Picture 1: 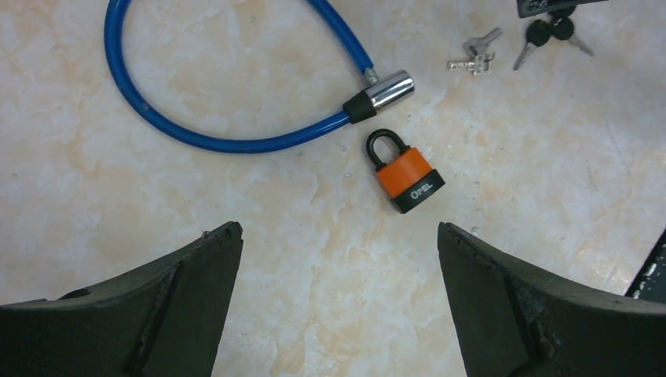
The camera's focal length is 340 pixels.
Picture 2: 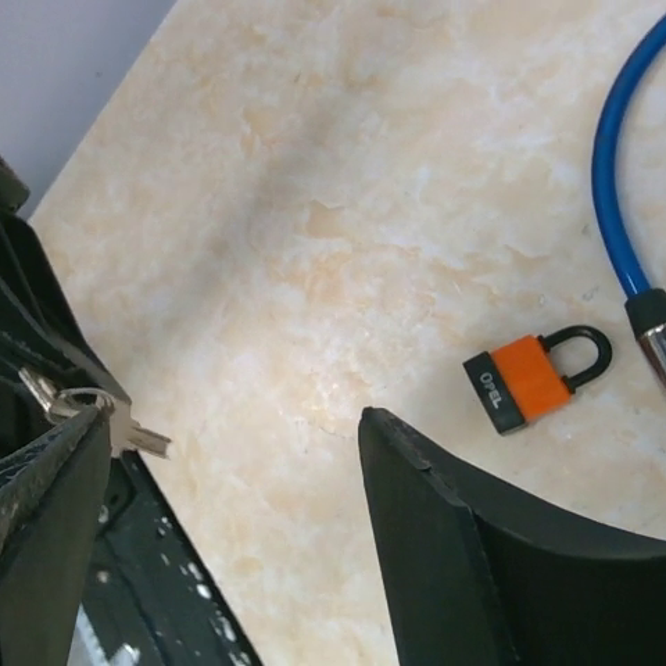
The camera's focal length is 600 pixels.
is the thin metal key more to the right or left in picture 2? Left.
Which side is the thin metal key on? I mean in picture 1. Right.
